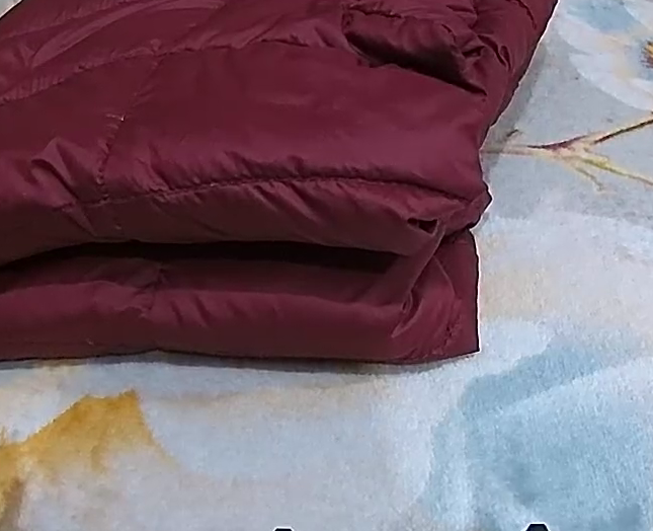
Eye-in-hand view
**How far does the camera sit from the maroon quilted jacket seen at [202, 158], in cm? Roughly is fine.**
Roughly 14 cm.

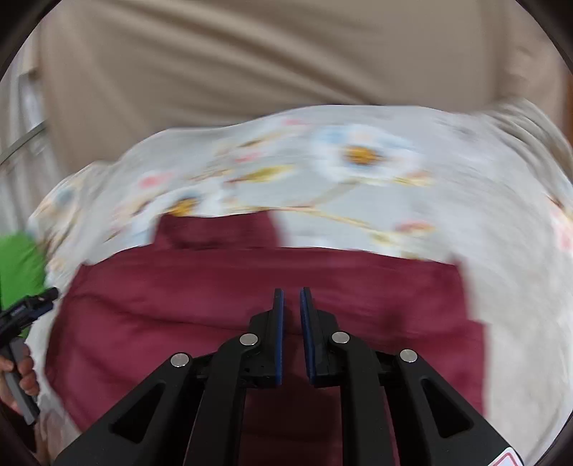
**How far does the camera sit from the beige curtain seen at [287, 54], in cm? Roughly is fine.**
Roughly 31 cm.

